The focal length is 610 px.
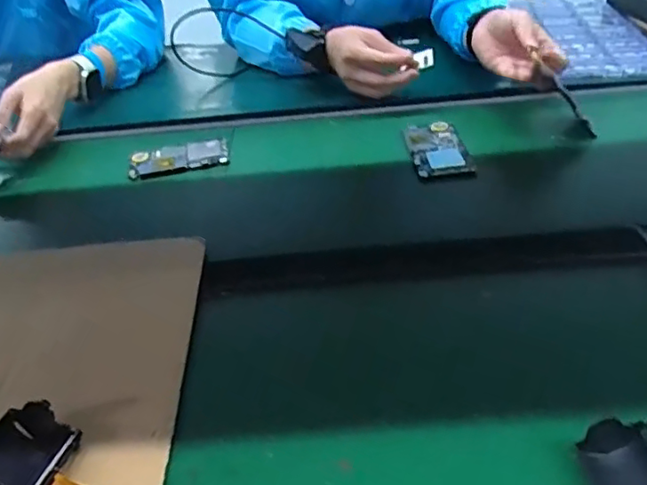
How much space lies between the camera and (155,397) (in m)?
0.475

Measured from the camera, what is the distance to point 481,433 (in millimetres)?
428

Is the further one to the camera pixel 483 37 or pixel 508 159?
pixel 483 37

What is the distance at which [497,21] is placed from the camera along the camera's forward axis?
0.760 metres

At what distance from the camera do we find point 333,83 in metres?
0.892

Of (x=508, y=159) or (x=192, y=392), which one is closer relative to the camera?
(x=192, y=392)

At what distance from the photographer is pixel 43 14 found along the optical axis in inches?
40.42

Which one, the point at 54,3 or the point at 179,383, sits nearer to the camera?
the point at 179,383

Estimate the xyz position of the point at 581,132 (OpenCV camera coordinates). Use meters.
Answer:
(0.310, -0.132, 0.729)

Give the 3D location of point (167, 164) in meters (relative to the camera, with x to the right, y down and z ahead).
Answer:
(-0.192, -0.096, 0.750)

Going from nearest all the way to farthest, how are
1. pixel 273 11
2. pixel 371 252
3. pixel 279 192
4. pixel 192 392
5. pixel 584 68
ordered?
pixel 192 392 → pixel 371 252 → pixel 279 192 → pixel 584 68 → pixel 273 11

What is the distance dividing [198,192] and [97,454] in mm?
294

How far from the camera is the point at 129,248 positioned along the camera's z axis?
0.576m

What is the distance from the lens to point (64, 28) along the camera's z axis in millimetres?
1059

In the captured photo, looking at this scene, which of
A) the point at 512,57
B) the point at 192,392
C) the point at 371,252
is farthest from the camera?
the point at 512,57

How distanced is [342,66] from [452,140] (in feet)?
0.616

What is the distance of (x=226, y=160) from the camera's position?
748 mm

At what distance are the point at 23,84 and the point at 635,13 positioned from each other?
950mm

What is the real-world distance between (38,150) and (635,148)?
0.737 metres

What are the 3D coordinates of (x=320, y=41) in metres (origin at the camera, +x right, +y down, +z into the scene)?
(-0.004, -0.274, 0.827)

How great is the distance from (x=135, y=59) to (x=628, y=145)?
0.706 m

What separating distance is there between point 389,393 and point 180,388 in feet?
0.641

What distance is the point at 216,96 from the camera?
3.150ft
